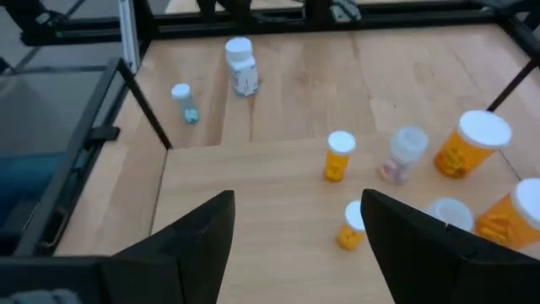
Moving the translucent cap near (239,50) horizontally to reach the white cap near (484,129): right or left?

right

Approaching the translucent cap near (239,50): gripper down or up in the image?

up

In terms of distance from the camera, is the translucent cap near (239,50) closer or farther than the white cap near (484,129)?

farther

